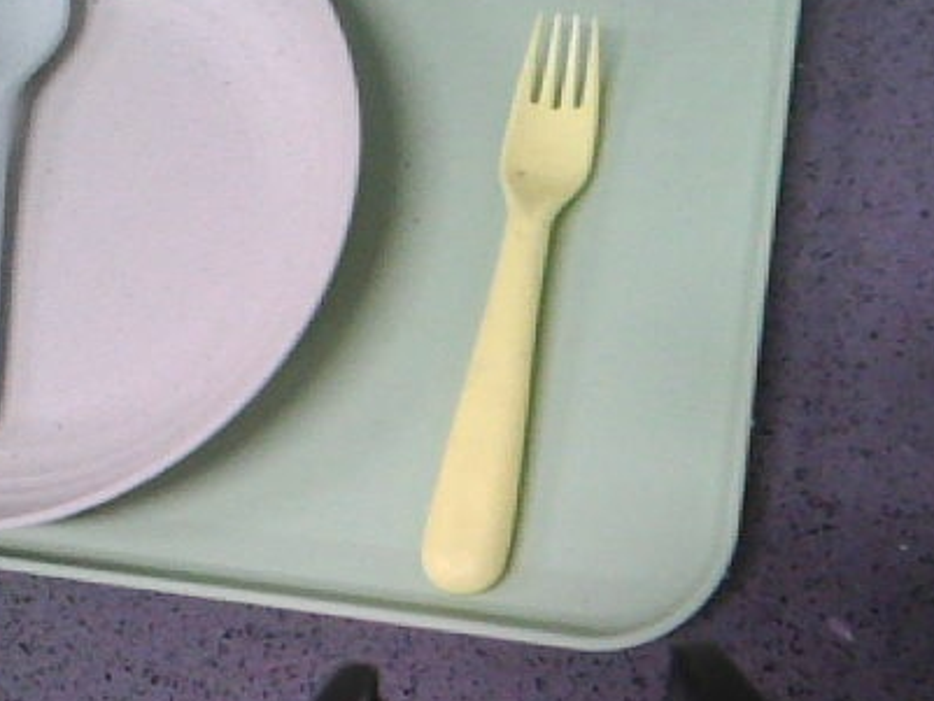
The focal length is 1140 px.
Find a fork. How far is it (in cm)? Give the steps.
Position in the image: (557, 94)
Edge pixels: (459, 593), (575, 18)
Span in pixels = √((575 - 459)² + (593 - 18)²) = 587 px
True span ≈ 16.6 cm
Depth = focal length × true span / span in pixels = 1140 × 16.6 / 587 = 32.2 cm
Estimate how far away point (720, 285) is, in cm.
30.2
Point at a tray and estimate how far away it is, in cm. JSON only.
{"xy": [299, 511], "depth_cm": 30.3}
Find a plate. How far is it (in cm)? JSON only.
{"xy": [189, 145], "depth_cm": 32.9}
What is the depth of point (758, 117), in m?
0.31
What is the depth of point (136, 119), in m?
0.33
